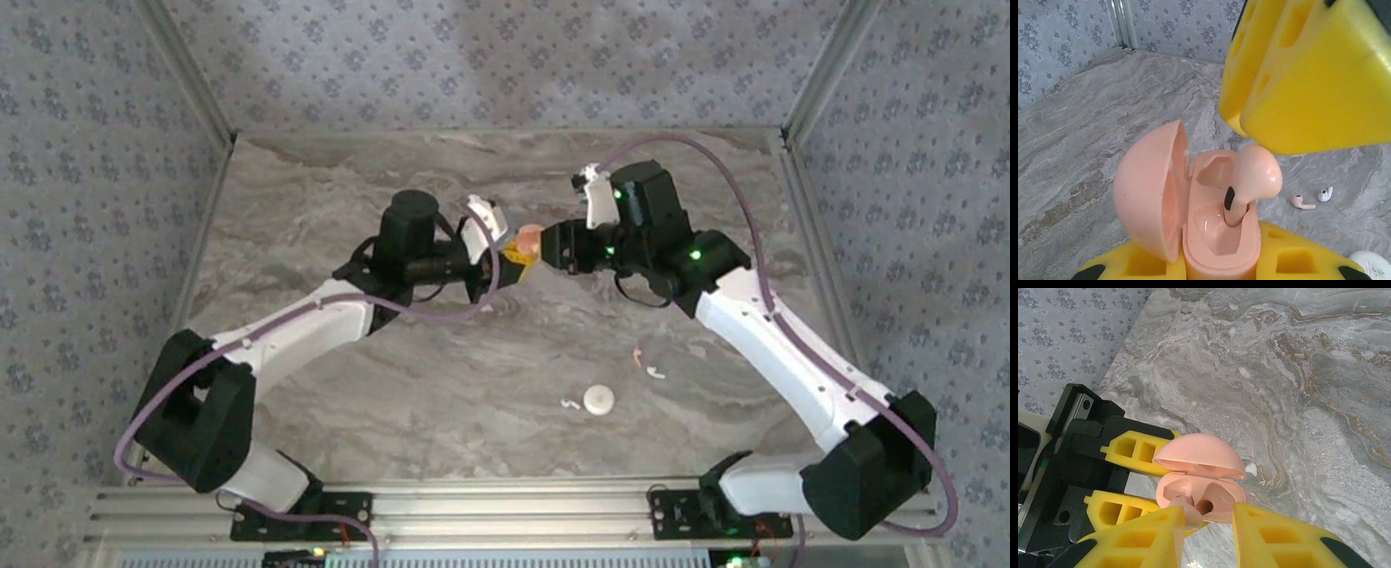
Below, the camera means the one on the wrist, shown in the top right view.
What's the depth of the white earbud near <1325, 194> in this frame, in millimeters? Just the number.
346
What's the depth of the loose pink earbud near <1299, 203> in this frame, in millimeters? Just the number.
345
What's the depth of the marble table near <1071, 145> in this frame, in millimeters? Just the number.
431
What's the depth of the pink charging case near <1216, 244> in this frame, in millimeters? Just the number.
73
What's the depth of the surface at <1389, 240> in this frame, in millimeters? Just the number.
312
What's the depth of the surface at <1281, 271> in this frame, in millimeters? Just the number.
74
